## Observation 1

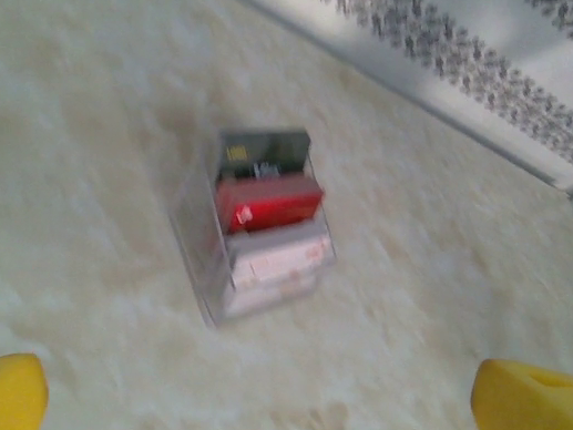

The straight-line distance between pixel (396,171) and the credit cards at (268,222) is 27.2 cm.
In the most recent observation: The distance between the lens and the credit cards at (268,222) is 31.5 cm.
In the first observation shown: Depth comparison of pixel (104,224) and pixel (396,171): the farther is pixel (396,171).
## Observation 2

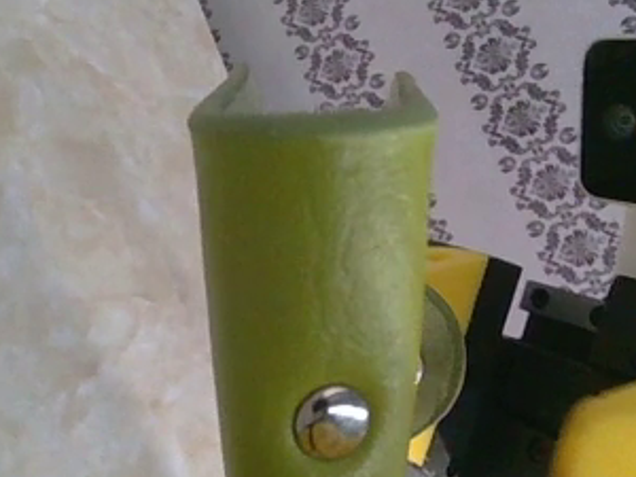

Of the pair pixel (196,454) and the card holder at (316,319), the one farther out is pixel (196,454).
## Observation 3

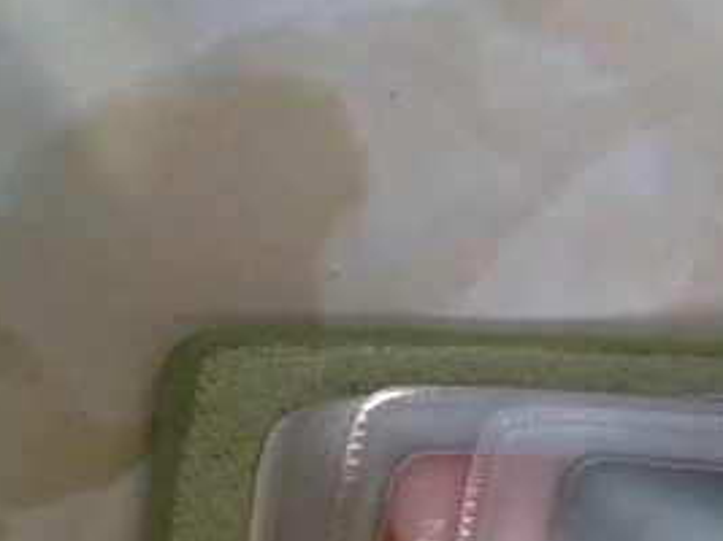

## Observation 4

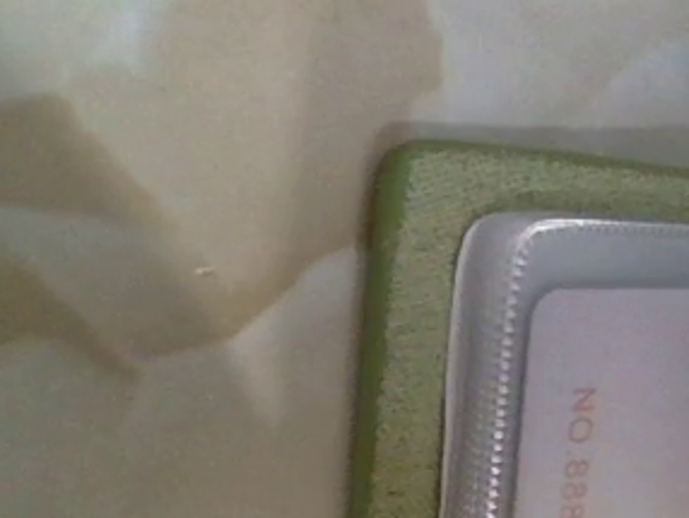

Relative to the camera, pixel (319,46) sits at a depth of 7.6 cm.
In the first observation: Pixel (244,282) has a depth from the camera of 29.9 cm.
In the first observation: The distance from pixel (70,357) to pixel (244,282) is 11.8 cm.
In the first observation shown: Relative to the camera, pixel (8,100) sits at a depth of 29.0 cm.
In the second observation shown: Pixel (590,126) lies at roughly 21.3 cm from the camera.
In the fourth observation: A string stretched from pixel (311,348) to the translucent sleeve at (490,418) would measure 1.7 cm.
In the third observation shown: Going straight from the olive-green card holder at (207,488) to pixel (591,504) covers 3.3 cm.
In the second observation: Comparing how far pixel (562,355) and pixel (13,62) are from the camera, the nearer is pixel (562,355).
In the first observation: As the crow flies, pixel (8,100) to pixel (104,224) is 11.0 cm.
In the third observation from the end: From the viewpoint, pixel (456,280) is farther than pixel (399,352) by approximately 14.8 cm.
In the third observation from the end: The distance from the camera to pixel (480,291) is 21.7 cm.
